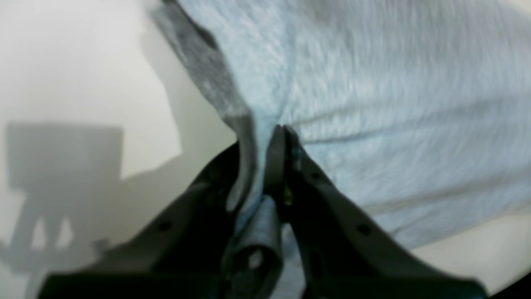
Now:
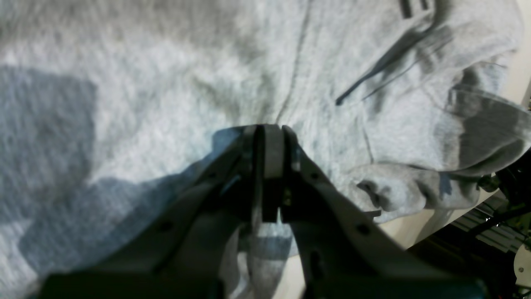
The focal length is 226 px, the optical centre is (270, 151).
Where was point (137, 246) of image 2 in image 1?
on the gripper
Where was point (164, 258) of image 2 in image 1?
on the gripper
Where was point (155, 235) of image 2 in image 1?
on the gripper
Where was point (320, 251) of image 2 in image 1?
on the gripper
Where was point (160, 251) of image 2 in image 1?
on the gripper
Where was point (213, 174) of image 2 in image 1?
on the gripper
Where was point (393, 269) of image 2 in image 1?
on the gripper
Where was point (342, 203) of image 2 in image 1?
on the gripper
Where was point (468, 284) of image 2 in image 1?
on the gripper
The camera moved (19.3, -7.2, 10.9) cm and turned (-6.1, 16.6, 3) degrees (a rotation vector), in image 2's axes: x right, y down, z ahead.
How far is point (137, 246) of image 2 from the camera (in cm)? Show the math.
Same point in image 1: it moves with the camera, so can't triangulate
Estimated depth ≈ 5.5 cm
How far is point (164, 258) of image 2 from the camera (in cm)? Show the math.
Same point in image 1: it moves with the camera, so can't triangulate
Estimated depth ≈ 5.2 cm
